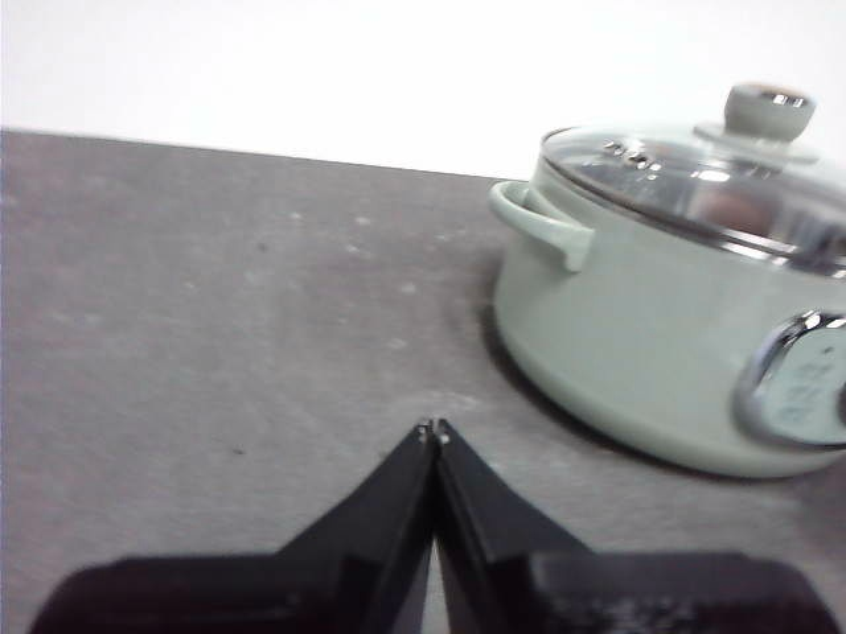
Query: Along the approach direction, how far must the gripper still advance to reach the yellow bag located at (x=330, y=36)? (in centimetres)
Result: I can't tell, because I don't see any yellow bag.
Query: how much do we shift the wrist sideways to center the fingers on the steamer located at (x=648, y=344)
(in centimetres)
Result: 10.5 cm to the right
